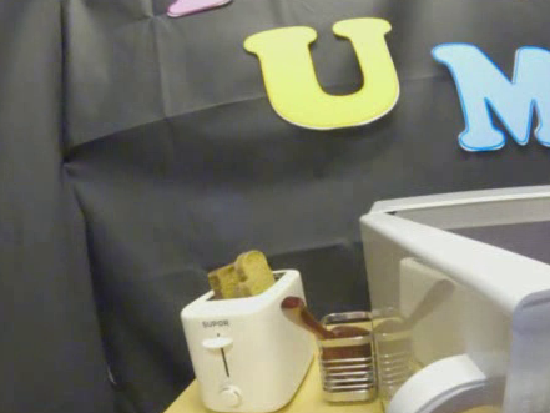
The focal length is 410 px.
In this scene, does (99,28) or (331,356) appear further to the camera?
(99,28)

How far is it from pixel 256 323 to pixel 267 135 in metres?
0.516

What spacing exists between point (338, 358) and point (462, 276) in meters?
0.373

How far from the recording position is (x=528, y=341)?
0.100 m

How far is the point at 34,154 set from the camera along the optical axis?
0.769 m

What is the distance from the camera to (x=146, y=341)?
832 mm

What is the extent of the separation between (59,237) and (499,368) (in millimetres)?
856

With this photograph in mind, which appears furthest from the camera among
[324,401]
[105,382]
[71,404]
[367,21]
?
[367,21]

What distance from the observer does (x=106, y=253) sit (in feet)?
2.748

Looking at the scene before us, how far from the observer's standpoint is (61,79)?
0.897m

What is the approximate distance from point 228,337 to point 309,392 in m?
0.162

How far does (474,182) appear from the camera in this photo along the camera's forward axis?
782mm

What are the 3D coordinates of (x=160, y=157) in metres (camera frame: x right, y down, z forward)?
(-0.249, -0.130, 0.856)

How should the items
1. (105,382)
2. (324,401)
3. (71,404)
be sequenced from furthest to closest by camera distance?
(105,382), (71,404), (324,401)

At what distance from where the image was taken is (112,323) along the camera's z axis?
2.784ft

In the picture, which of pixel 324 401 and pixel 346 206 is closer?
pixel 324 401

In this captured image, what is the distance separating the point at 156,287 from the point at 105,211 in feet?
0.757

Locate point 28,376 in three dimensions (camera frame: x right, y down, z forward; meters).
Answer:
(-0.470, 0.336, 0.581)

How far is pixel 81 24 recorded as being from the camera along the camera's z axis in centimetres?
95.3

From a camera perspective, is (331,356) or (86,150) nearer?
(331,356)

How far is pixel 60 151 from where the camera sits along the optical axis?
0.843m

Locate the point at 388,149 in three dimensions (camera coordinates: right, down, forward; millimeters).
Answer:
(236, -145, 815)

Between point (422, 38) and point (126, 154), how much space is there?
758 mm
